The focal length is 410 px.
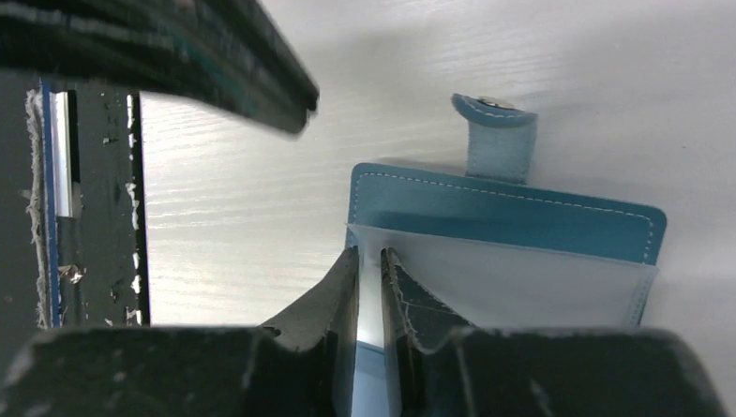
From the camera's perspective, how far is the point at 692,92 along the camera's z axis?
129 mm

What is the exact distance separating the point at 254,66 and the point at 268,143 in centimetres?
10.0

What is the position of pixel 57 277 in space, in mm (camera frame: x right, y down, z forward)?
(-173, 39, 226)

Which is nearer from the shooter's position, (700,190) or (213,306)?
(700,190)

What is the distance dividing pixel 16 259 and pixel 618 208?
0.306 m

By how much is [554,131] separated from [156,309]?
0.202 metres

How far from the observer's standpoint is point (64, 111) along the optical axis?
22.5 cm

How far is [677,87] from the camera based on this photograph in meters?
0.131

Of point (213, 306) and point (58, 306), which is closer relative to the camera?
point (213, 306)

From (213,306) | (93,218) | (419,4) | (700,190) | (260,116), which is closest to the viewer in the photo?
(260,116)

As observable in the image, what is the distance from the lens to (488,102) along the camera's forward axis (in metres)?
0.150

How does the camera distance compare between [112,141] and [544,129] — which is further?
[112,141]

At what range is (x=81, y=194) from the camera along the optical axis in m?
0.222

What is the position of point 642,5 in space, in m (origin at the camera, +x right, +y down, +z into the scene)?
(0.092, -0.068, 0.134)

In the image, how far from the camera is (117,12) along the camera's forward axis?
7.5 cm

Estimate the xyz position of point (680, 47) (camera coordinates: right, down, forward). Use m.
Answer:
(0.102, -0.053, 0.130)

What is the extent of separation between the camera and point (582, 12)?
14.0 cm

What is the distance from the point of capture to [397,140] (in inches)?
6.41

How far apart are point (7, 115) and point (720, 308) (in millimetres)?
351

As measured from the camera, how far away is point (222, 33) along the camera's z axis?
7.7 cm

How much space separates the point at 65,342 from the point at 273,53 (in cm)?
7.1

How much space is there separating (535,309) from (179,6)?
138 millimetres

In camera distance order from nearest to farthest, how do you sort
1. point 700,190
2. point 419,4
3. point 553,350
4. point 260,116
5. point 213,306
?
point 553,350
point 260,116
point 700,190
point 419,4
point 213,306
